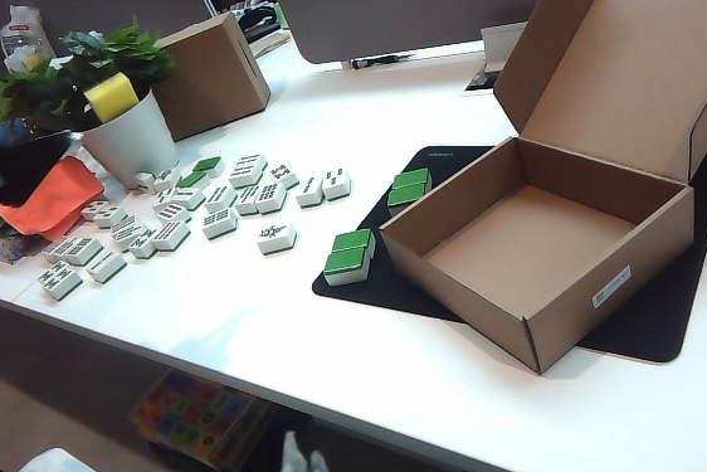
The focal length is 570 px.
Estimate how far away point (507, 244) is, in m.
0.572
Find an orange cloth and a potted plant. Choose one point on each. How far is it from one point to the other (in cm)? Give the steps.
Orange cloth: pixel (44, 200), depth ≈ 97.0 cm
Potted plant: pixel (140, 137), depth ≈ 98.6 cm
Gap in the image plane ≈ 18.9 cm
Depth gap = 98.6 − 97.0 = 1.6 cm
Straight-line distance = √(gap in the image plane² + depth gap²) = √(18.9² + 1.6²) = 19.0 cm
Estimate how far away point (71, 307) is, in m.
0.791
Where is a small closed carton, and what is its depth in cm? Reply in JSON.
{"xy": [208, 74], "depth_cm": 108.5}
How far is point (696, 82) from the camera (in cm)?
47.8
